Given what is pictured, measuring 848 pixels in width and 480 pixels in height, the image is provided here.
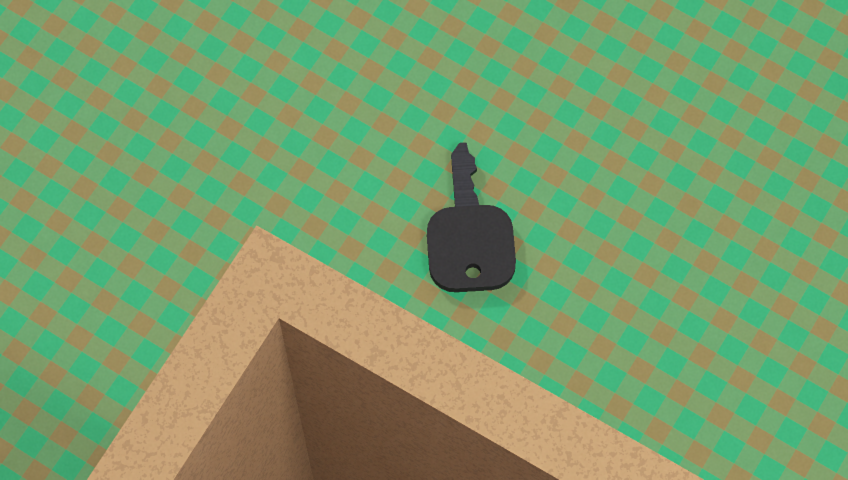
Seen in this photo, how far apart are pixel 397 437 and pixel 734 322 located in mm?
225

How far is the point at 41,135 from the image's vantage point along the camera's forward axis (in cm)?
49.5

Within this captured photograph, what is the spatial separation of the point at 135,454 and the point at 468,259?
0.808 ft

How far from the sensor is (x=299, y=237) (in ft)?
1.594

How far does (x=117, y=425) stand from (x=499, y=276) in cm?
10.3

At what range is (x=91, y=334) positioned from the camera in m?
0.476

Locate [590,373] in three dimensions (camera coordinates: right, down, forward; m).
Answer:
(0.042, 0.034, 0.474)

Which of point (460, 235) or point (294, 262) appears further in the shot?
point (460, 235)

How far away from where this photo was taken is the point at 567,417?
0.795ft

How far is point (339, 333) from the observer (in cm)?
24.6

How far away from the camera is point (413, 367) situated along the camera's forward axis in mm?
244

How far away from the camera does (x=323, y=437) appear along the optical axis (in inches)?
11.76

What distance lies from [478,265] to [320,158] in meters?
0.052

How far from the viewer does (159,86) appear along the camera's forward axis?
50.0cm

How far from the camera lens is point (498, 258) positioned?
481 mm

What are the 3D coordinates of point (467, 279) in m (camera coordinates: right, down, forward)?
(0.011, 0.010, 0.479)

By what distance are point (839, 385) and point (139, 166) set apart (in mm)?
189

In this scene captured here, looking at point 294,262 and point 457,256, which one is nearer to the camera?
point 294,262

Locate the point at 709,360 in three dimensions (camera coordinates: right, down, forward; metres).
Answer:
(0.072, 0.031, 0.475)

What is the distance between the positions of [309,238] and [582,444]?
251 mm
